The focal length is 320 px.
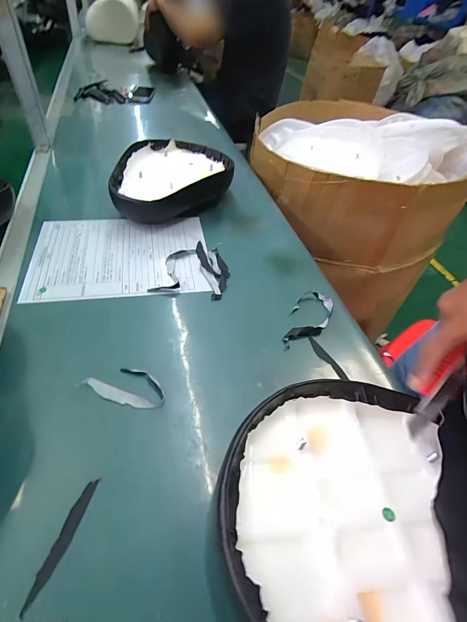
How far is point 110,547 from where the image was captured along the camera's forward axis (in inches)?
11.24

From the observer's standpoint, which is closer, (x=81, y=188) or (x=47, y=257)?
(x=47, y=257)

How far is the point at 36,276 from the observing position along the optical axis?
18.79 inches

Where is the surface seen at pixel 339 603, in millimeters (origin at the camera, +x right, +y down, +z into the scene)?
(72, 204, 245)

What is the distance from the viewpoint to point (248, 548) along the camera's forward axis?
0.845 ft

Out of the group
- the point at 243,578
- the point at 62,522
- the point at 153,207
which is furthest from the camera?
the point at 153,207

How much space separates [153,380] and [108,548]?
0.529 ft

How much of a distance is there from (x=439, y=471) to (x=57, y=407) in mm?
381

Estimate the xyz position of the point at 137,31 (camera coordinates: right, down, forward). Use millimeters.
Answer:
(-586, -1703, 1807)

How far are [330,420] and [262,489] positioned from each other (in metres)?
0.092

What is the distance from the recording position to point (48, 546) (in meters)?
0.274

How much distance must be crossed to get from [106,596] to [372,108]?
1.422 m

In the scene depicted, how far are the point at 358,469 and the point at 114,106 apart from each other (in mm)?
1221

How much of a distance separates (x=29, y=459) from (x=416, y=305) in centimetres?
193.0

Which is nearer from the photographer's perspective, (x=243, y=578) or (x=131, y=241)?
(x=243, y=578)

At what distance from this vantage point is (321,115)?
3.822 ft

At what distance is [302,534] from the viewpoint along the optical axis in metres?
0.268

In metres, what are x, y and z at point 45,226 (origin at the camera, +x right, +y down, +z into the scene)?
(-0.347, -0.156, 0.553)

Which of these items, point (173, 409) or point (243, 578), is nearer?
point (243, 578)

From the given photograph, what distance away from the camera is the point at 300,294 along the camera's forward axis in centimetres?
51.4

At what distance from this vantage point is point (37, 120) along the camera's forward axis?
70.7cm

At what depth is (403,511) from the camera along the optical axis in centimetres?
29.3

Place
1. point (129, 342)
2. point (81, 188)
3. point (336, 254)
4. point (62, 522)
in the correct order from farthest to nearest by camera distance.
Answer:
point (81, 188)
point (336, 254)
point (129, 342)
point (62, 522)
